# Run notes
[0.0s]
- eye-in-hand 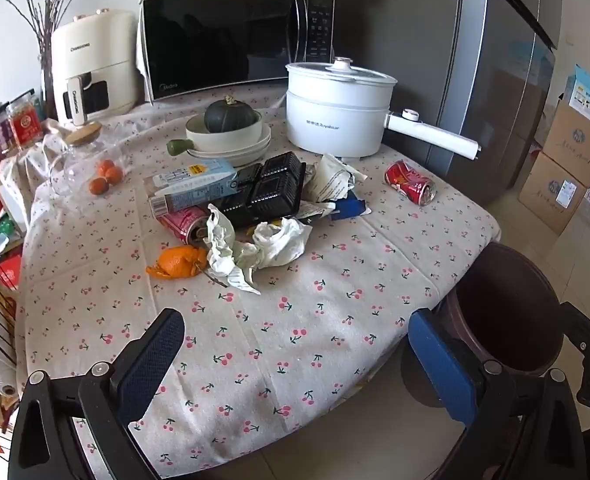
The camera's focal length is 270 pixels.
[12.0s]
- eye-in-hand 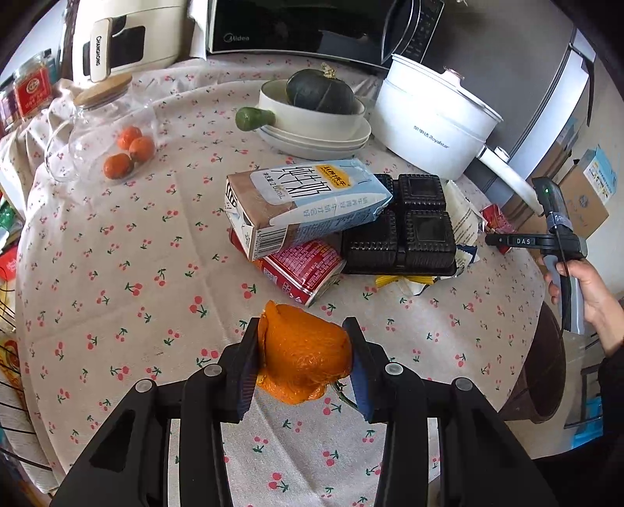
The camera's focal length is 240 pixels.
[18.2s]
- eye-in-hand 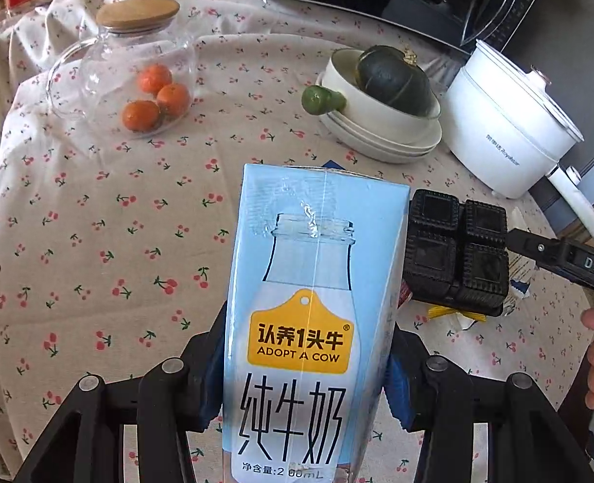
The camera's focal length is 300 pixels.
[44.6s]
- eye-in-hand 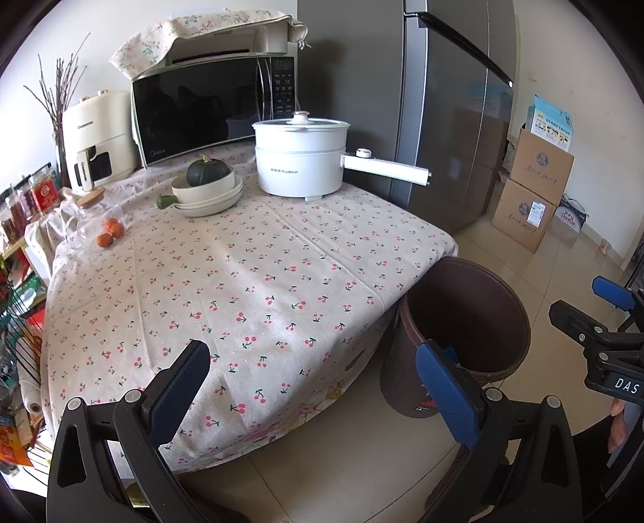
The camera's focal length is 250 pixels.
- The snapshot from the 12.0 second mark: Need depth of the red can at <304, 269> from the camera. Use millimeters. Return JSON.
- {"estimate_mm": 164}
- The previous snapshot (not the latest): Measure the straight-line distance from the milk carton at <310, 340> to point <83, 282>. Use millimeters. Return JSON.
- {"estimate_mm": 192}
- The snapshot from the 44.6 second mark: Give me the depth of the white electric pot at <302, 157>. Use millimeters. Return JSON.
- {"estimate_mm": 483}
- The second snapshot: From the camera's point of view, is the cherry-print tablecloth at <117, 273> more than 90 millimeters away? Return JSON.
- {"estimate": true}
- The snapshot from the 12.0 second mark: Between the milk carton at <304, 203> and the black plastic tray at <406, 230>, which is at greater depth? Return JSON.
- {"estimate": "black plastic tray"}
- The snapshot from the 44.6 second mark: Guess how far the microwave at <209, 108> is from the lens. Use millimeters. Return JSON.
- {"estimate_mm": 495}
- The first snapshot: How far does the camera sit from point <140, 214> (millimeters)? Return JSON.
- {"estimate_mm": 382}
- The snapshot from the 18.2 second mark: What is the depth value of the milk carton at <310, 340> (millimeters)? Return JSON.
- {"estimate_mm": 80}
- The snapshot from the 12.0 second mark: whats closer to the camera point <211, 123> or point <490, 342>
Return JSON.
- {"estimate": "point <490, 342>"}
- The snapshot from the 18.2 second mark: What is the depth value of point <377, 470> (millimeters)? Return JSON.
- {"estimate_mm": 169}
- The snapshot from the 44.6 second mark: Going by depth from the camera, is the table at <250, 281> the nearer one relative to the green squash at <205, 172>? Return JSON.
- {"estimate": true}
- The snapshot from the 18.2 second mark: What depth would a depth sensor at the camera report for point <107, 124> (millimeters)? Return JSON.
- {"estimate_mm": 258}
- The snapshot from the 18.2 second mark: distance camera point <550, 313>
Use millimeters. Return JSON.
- {"estimate_mm": 296}
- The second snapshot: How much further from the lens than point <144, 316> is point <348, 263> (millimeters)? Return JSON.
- {"estimate_mm": 55}
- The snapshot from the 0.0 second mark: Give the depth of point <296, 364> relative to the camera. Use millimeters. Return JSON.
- {"estimate_mm": 233}
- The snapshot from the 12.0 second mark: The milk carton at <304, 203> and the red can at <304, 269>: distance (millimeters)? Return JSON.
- {"estimate_mm": 47}
